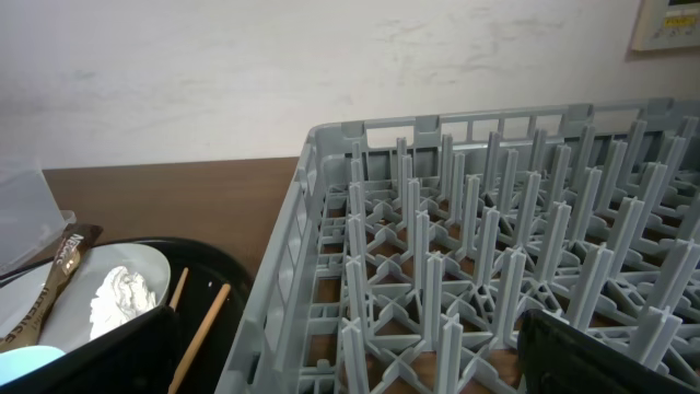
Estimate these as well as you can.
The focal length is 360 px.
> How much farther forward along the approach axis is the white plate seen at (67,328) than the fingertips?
0.174 m in the pointing direction.
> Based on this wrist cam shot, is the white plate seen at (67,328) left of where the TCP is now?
Yes.
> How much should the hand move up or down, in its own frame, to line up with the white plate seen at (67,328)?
Go 0.178 m down.
